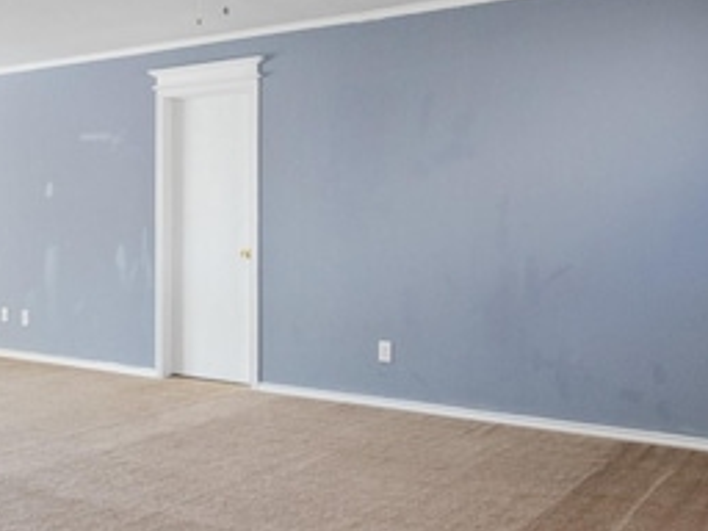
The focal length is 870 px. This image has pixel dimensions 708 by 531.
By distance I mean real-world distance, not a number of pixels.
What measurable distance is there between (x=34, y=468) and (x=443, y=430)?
2.34 metres

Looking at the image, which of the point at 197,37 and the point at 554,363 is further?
the point at 197,37

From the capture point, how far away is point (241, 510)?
3689 millimetres

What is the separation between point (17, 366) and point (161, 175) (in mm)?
2066

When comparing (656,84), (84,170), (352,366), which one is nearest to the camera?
(656,84)

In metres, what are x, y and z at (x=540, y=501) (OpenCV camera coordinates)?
(0.78, 1.02, 3.98)

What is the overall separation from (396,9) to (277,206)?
155 cm

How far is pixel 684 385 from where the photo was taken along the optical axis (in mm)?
4983

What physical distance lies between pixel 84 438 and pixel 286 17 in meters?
3.03

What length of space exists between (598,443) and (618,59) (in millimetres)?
2112

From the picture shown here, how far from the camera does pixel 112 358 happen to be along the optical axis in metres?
6.93

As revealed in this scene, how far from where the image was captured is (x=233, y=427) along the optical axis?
203 inches

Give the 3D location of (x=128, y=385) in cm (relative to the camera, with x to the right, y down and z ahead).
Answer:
(-168, 89, 633)

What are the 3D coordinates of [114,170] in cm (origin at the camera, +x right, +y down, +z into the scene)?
(-194, -77, 683)

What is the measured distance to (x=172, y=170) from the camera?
6639mm

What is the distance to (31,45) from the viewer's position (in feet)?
21.1

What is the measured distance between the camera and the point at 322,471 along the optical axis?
4.32 meters

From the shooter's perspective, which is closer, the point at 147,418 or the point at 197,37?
the point at 147,418

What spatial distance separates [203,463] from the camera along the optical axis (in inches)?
172

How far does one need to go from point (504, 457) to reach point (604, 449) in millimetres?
593

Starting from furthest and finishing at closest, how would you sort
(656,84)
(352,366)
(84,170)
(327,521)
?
(84,170)
(352,366)
(656,84)
(327,521)

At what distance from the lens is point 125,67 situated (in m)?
6.75

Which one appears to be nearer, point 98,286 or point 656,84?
point 656,84
